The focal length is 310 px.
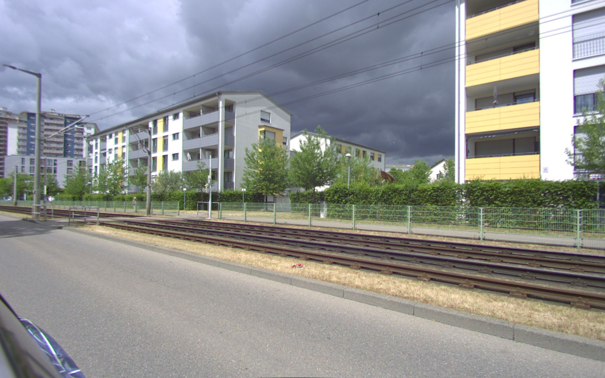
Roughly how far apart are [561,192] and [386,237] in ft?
26.9

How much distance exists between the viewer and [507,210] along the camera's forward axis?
14.5 m

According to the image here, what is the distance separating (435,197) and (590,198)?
19.8ft

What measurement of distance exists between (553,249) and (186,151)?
4012cm

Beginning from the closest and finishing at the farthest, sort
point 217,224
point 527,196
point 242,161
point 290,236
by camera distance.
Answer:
1. point 290,236
2. point 527,196
3. point 217,224
4. point 242,161

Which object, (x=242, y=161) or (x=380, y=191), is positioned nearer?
(x=380, y=191)

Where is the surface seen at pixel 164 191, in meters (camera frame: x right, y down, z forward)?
(-15.61, 0.45, 36.79)

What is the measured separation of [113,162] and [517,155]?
50.3 m

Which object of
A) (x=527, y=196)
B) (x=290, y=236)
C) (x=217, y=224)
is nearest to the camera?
(x=290, y=236)

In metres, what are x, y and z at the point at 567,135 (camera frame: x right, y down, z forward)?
(13.35, -2.50, 15.54)

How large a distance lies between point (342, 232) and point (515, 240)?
6221 mm

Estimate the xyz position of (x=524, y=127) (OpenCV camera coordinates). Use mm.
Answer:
(12337, -3189, 17102)

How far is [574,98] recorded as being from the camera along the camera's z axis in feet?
50.6

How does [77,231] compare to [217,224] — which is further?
[217,224]

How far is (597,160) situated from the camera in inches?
538

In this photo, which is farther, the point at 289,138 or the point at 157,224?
the point at 289,138

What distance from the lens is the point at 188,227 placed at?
16.9 meters

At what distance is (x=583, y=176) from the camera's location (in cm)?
1299

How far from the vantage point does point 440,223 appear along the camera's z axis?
655 inches

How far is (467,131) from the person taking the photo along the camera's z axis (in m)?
18.6

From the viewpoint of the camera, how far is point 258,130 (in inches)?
1618

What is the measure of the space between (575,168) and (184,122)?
39888 mm

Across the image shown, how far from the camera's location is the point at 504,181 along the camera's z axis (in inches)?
578
